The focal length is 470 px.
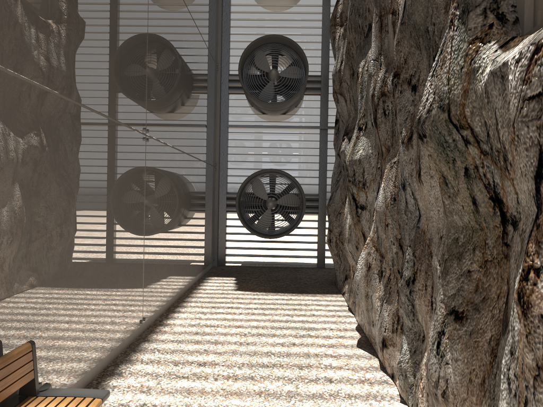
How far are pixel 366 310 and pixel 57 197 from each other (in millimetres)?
3652

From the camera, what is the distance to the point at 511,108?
197 cm

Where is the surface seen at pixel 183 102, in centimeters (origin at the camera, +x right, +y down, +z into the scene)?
(-151, -174, 807)

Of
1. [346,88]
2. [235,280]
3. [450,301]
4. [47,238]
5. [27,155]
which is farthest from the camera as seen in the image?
[235,280]

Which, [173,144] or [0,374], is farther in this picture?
[173,144]

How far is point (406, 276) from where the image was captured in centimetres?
418

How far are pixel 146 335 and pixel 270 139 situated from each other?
23.8ft

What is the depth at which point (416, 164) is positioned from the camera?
3892 millimetres

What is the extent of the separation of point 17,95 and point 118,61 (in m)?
1.99

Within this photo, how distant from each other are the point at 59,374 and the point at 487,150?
11.5 feet

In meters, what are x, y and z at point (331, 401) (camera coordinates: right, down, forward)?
(0.52, 1.73, 4.10)

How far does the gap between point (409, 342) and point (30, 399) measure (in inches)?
118

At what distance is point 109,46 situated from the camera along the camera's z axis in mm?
4648

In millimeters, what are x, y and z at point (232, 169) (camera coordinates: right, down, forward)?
(-1012, -875, 12216)

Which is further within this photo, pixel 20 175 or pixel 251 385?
pixel 251 385

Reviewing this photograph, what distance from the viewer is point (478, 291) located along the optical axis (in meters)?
2.81

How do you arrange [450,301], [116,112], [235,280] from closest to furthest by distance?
[450,301] < [116,112] < [235,280]

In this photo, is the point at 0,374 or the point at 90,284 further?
the point at 90,284

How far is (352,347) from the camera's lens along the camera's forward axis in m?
5.59

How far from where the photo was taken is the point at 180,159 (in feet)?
26.0

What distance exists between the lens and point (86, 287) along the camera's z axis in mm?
4212

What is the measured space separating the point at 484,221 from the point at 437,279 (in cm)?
73

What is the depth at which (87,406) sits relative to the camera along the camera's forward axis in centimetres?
294
